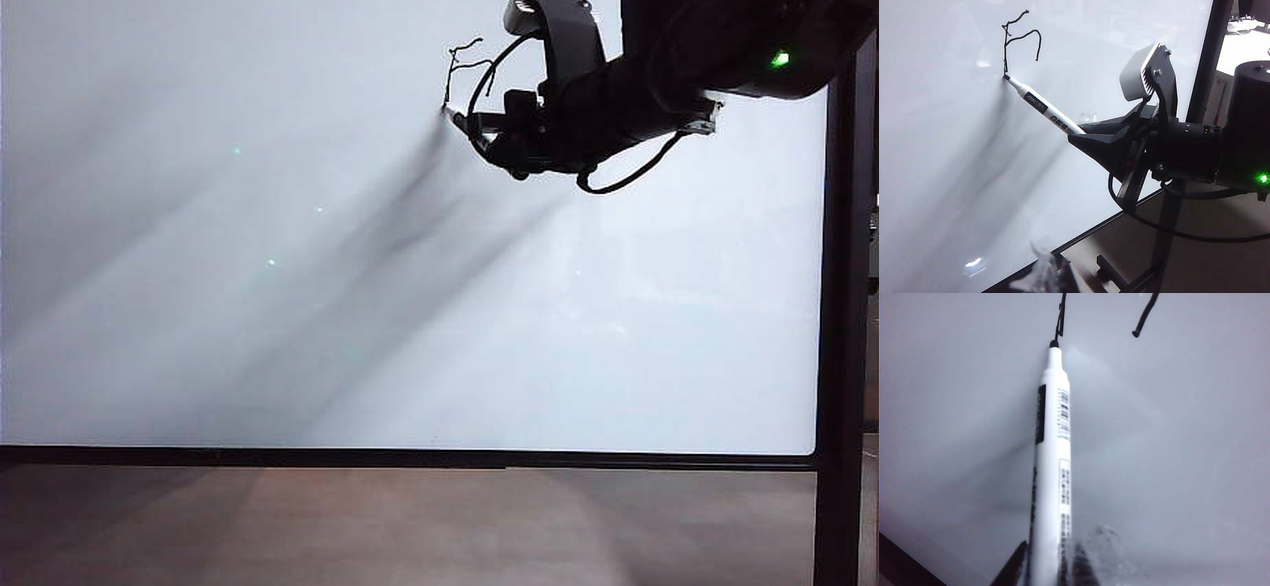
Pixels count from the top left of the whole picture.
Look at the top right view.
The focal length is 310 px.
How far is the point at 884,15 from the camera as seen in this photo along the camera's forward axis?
0.264 metres

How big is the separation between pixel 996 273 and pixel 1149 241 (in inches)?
40.74

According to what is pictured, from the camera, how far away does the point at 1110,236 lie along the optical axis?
1.436 metres

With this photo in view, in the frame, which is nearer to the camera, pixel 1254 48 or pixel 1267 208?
pixel 1254 48

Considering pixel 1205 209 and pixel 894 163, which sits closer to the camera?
pixel 894 163

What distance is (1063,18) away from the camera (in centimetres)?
35.9

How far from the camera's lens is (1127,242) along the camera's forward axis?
1.403 metres

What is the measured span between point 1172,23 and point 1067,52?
190mm

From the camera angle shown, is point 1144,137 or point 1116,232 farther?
point 1116,232

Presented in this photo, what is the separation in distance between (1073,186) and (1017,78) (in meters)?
0.218

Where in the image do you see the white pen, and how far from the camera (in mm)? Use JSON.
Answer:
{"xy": [1042, 106], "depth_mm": 340}

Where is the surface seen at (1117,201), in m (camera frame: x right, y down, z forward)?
(0.038, 0.050, 0.277)

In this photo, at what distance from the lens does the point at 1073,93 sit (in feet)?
1.374

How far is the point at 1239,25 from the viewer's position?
148.8 centimetres

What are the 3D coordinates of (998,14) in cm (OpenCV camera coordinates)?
(-7.5, -13.2, 31.5)

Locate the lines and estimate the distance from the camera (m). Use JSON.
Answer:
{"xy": [1019, 38], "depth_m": 0.339}

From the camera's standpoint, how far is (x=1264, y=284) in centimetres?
121.2

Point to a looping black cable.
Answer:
(1191, 236)

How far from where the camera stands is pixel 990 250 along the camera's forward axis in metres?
0.469

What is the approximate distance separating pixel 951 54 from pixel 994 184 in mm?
176
